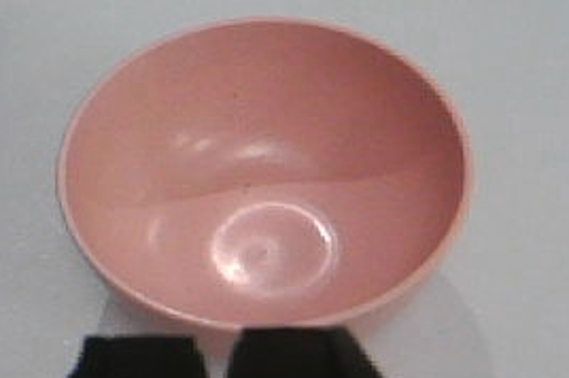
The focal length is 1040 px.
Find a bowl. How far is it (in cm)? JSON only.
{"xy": [264, 173], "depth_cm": 40.6}
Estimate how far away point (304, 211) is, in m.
0.395
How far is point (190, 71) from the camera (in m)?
0.399
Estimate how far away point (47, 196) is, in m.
0.421
